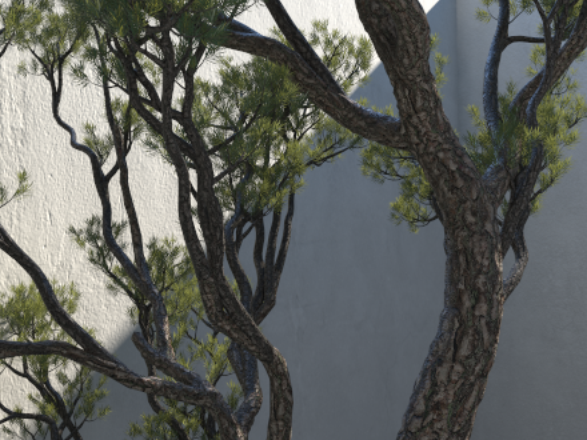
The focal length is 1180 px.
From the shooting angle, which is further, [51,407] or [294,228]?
[294,228]

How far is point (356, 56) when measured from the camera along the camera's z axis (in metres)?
3.72

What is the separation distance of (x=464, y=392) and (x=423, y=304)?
3175 mm

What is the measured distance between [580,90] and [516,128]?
2.95 metres

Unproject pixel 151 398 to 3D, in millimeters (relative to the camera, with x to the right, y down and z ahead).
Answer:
(-384, 483, 3199)

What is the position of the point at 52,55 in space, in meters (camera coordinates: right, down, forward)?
(-0.70, -0.48, 3.50)

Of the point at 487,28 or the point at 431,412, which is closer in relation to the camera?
the point at 431,412

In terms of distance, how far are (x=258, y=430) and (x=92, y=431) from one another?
33.1 inches

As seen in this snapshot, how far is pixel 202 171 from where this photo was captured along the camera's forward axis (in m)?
2.39

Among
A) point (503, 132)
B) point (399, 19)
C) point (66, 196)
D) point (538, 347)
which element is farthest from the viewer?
point (538, 347)

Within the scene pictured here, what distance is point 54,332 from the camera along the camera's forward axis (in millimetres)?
3596

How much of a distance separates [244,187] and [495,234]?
96cm

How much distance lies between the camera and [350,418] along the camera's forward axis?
5.04 m

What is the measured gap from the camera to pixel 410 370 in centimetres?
544

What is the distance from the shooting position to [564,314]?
17.9ft

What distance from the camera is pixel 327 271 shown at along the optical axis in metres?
5.01

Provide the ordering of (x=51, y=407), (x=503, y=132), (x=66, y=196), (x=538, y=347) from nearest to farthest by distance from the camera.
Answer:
(x=503, y=132) < (x=51, y=407) < (x=66, y=196) < (x=538, y=347)

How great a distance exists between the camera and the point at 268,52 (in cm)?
270

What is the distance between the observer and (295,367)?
15.7 ft

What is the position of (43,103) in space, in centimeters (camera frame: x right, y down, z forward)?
(-81, -37, 389)

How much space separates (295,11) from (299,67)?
7.70ft

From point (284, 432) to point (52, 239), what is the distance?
1.51 m

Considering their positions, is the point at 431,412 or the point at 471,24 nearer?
the point at 431,412
